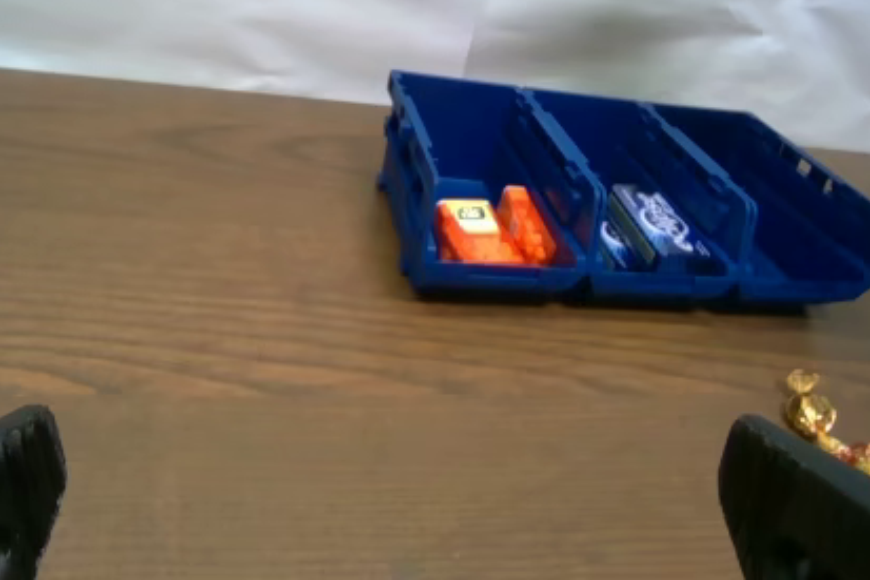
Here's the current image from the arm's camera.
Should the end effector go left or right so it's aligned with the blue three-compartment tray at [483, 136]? Going by the photo, right.
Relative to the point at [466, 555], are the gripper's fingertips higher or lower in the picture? The gripper's fingertips are higher in the picture.
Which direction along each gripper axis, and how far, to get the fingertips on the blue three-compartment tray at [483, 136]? Go 0.052 m right, 0.112 m down and 0.415 m forward.
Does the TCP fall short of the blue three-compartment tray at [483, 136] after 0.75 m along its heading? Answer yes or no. No
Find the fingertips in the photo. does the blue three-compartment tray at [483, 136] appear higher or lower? The blue three-compartment tray at [483, 136] is higher in the photo.
